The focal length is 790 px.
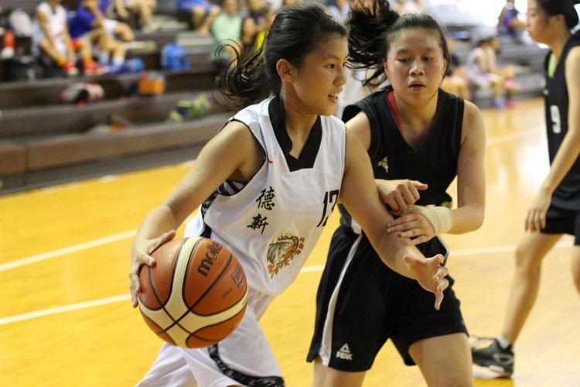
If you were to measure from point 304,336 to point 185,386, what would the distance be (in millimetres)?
2025

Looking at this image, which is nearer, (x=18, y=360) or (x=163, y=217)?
(x=163, y=217)

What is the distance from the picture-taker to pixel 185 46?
1297 centimetres

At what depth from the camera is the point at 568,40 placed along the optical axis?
376 cm

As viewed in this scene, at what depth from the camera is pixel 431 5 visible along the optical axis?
2036 cm

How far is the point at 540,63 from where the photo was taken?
66.9 feet

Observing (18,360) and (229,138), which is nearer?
(229,138)

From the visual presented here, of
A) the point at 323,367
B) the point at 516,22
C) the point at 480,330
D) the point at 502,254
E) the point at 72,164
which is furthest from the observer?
the point at 516,22

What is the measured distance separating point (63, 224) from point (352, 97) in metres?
2.80

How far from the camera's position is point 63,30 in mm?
10344

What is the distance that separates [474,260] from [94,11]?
723cm

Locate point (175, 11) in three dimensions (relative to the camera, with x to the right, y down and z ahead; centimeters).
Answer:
(-197, -312, 1355)

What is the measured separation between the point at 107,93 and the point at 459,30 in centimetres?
1110

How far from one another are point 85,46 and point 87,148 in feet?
6.65

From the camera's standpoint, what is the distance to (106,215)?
7.24m

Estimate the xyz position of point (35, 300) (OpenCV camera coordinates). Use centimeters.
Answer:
(-159, 67, 492)

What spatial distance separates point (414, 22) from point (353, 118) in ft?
1.33

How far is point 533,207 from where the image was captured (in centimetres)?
359

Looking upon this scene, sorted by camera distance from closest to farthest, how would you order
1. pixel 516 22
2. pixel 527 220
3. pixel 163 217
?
1. pixel 163 217
2. pixel 527 220
3. pixel 516 22

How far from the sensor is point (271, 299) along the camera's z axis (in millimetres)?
2504

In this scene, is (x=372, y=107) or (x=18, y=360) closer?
(x=372, y=107)

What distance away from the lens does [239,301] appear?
212 centimetres

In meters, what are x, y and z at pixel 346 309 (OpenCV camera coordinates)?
(0.20, 0.41, 2.80)
